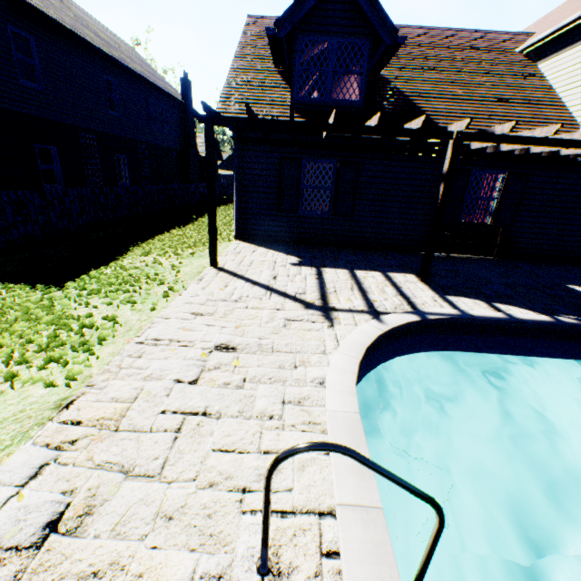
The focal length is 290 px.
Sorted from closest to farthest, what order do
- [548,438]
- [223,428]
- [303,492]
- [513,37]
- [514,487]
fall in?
1. [303,492]
2. [223,428]
3. [514,487]
4. [548,438]
5. [513,37]

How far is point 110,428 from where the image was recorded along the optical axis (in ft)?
7.86

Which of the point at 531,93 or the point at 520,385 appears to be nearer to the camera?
the point at 520,385

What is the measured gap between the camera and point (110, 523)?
1765 millimetres

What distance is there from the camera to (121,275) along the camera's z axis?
5.80 meters

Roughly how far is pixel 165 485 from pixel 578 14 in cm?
1426

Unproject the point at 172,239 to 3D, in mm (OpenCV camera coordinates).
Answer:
(-3487, -1521, 8617)

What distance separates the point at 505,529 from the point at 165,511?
4.98 m

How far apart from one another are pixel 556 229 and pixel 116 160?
19407 millimetres

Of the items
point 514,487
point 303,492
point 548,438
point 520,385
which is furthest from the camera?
point 548,438

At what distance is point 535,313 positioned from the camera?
5.28 metres

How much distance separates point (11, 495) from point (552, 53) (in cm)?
1581

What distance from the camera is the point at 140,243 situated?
25.7 feet

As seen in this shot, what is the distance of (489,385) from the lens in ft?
17.7

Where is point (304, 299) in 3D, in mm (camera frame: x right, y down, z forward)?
(253, 155, 5227)

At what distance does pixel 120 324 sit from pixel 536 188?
11403 mm

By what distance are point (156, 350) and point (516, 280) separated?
8.21 m

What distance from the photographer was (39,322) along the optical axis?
13.0 ft

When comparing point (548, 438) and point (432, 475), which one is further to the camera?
point (548, 438)

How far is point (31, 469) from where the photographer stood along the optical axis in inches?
80.3

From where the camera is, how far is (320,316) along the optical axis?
4613 millimetres

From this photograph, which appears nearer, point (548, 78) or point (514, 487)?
point (514, 487)

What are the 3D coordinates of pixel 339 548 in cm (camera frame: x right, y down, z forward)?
(29, 153, 172)
